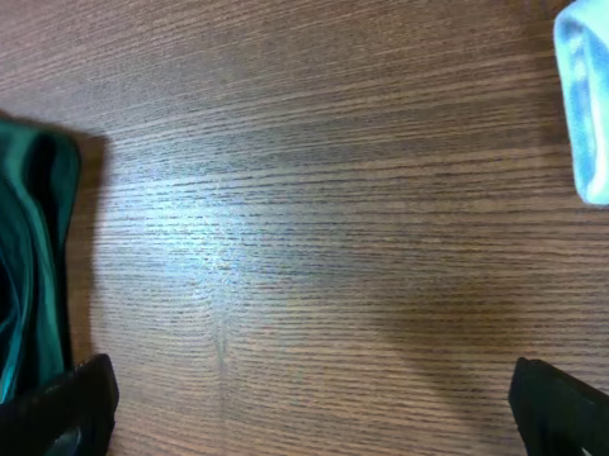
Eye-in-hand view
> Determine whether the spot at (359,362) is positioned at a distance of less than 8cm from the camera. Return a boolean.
False
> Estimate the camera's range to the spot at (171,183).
17.9cm.
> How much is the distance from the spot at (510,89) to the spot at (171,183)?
13.4cm.
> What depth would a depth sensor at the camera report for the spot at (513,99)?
12.2cm.
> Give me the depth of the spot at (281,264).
15.7cm.
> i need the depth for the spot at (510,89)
12.2cm.
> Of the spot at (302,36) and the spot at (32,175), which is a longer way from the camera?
The spot at (32,175).
